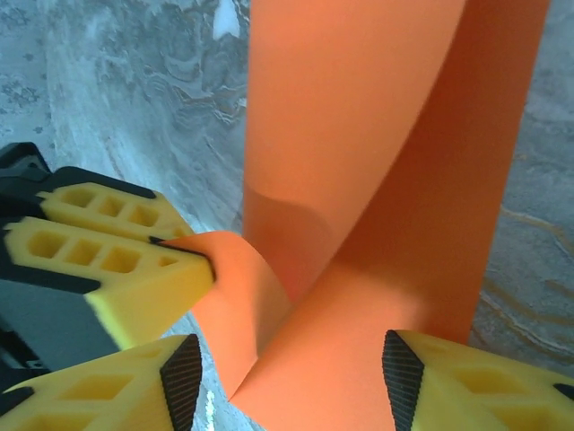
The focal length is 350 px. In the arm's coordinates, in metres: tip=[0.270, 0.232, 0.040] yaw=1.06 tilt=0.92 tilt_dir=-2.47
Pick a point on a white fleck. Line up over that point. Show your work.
White fleck: pixel (226, 21)
Going straight down, the gripper lands at: (357, 319)
Offset right in the image: about -0.066 m
Offset up in the image: about 0.108 m
Image right, in the arm's axes = (cos(yaw), sin(yaw)) = (cos(1.06), sin(1.06)) = (0.489, 0.872)
Image up, in the arm's axes = (-sin(yaw), cos(yaw)) = (-0.872, 0.489)
Move = offset right * image right + offset up * image up = -0.066 * (0.489, 0.872) + 0.108 * (-0.872, 0.489) = (-0.126, -0.005) m
New position = tip + move = (0.270, 0.232) + (-0.126, -0.005) = (0.144, 0.227) m
Distance to move = sqrt((-0.126)^2 + (-0.005)^2) = 0.126 m
Lined up before the move (within 0.02 m)? 0.126 >= 0.02, so no
